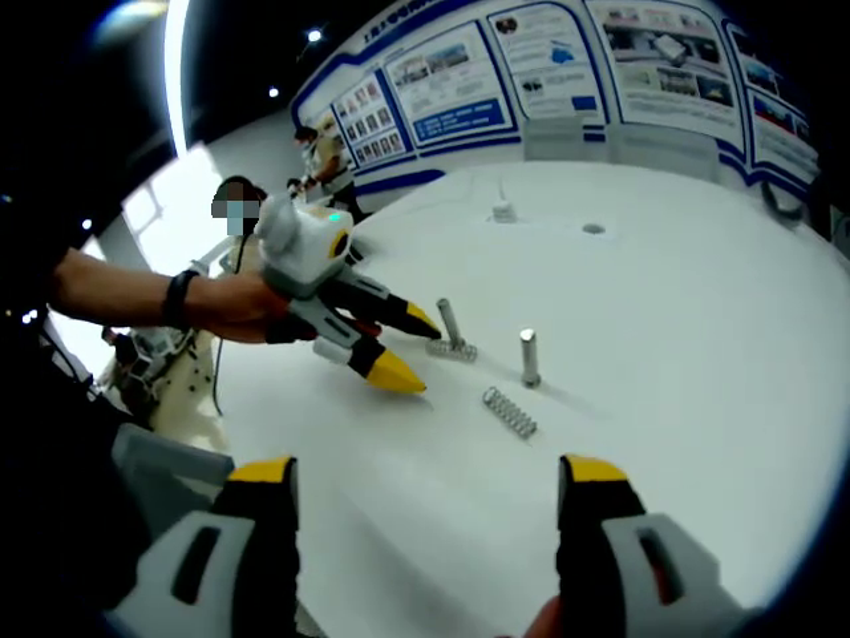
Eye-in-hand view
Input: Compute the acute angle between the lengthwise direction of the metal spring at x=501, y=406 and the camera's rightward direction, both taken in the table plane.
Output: 58°
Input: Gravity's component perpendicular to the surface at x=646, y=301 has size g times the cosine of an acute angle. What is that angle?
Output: 0°
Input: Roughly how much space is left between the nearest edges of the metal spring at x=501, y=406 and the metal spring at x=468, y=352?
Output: 51 millimetres
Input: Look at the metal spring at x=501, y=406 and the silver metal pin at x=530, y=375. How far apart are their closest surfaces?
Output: 21 millimetres
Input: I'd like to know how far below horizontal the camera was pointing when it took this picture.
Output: 36°
